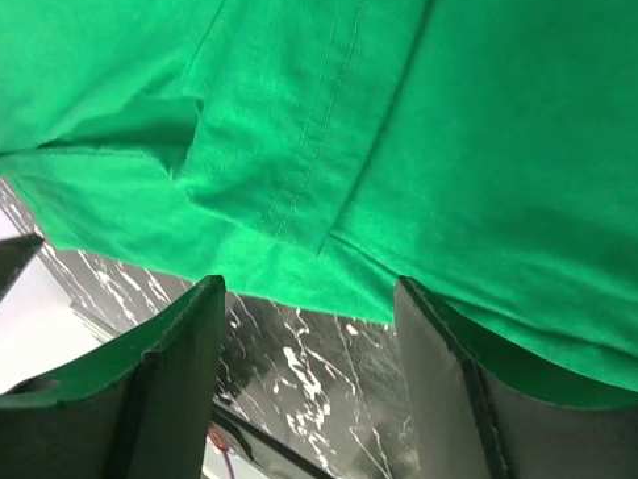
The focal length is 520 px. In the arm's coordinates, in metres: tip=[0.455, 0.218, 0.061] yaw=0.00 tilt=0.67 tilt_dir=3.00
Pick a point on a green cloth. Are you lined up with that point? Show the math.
Green cloth: pixel (313, 100)
Spot straight below the gripper: (381, 210)
Offset right in the picture ≈ -0.027 m
Offset up in the picture ≈ 0.032 m
Picture right, in the arm's axes = (cos(yaw), sin(yaw)) = (cos(0.00), sin(0.00)) = (1.000, 0.000)
Picture up, in the arm's axes = (-sin(yaw), cos(yaw)) = (0.000, 1.000)
Move = offset right · picture right + offset up · picture up = -0.027 · (1.000, 0.000) + 0.032 · (0.000, 1.000) = (-0.027, 0.032) m
Goal = tip + move = (0.455, 0.218) + (-0.027, 0.032) = (0.428, 0.250) m
Length of the move = √((-0.027)² + 0.032²) = 0.042 m
Lined up (within 0.02 m)? 0.042 ≥ 0.02, so no
